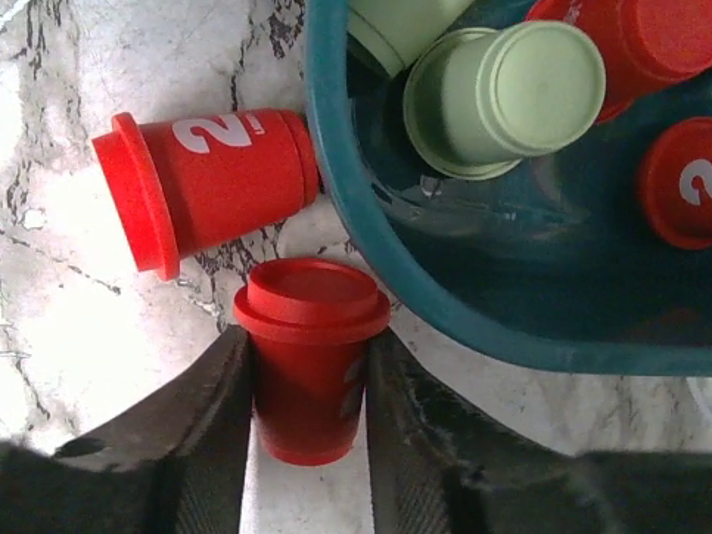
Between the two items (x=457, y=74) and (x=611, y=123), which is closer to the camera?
(x=457, y=74)

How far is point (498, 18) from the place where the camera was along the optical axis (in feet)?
0.506

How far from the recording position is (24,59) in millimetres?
129

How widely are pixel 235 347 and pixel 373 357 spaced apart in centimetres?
3.0

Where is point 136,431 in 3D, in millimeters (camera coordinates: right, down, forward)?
(-31, 24, 80)

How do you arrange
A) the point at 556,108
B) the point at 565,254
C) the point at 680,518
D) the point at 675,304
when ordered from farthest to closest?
the point at 565,254 → the point at 675,304 → the point at 556,108 → the point at 680,518

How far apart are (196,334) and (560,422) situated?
0.374 feet

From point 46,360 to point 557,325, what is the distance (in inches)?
4.69

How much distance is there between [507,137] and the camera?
0.372 ft

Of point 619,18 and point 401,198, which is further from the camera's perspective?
point 401,198

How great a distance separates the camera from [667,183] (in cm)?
16.1

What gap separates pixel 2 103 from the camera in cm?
12.9

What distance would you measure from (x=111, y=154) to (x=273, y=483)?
0.099 metres

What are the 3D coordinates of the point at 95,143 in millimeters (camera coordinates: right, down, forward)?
(-53, -25, 114)

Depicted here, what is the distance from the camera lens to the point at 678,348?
0.107 m

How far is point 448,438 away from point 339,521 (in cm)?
10.2

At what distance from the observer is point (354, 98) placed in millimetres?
146

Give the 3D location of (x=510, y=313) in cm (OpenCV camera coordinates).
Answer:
(2.9, 0.9, 11.0)

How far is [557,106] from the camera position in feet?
0.369

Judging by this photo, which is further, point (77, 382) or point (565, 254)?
point (565, 254)

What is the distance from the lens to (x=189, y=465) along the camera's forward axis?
0.077 m

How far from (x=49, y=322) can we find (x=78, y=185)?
1.37 inches

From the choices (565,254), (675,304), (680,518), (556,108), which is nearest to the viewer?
(680,518)
